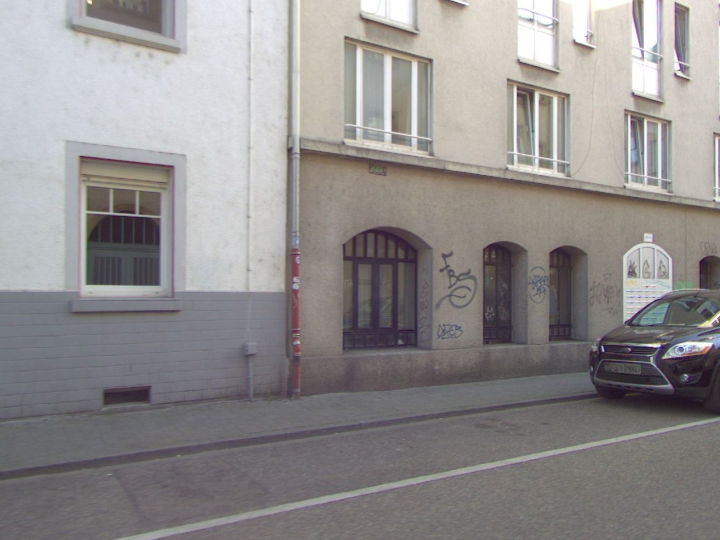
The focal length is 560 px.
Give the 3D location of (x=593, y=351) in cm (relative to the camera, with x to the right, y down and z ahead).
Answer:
(338, 115, 837)

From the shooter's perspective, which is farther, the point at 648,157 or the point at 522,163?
the point at 648,157

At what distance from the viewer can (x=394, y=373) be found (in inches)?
345

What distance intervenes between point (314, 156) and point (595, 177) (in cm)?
647

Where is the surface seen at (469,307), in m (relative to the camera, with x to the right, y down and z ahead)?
(1.87, 0.62, 9.75)

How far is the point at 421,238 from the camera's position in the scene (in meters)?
9.21

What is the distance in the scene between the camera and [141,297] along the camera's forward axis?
662cm

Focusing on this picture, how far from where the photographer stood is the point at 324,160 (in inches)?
323

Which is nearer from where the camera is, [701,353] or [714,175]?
[701,353]

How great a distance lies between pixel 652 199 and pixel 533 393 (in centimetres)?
640

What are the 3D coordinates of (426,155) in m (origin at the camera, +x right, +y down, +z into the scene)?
(1.06, -1.78, 9.17)

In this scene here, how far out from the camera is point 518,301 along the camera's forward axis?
10544 mm

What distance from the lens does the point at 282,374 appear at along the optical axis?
7801 millimetres

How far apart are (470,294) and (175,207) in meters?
5.24

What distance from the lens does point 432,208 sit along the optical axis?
30.6 feet

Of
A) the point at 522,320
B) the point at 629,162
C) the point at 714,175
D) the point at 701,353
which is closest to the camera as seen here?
the point at 701,353

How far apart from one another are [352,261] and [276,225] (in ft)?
5.23

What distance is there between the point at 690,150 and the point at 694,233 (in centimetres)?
185

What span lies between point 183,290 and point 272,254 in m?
1.35

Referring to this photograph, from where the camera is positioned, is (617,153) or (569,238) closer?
(569,238)

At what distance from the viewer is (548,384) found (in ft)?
30.8

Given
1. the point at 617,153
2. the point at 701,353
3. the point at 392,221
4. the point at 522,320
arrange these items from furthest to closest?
the point at 617,153 → the point at 522,320 → the point at 392,221 → the point at 701,353

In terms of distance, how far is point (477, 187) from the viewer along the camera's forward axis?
991 cm
